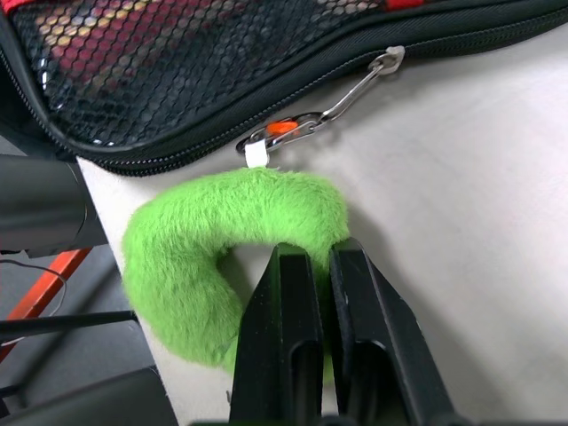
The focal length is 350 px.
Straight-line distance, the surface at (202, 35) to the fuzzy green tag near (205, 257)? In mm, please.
72 mm or so.
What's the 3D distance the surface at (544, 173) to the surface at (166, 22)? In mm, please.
Somewhere around 128 mm.
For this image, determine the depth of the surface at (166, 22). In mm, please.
That's 115 mm.
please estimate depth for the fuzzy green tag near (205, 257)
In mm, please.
About 96 mm.
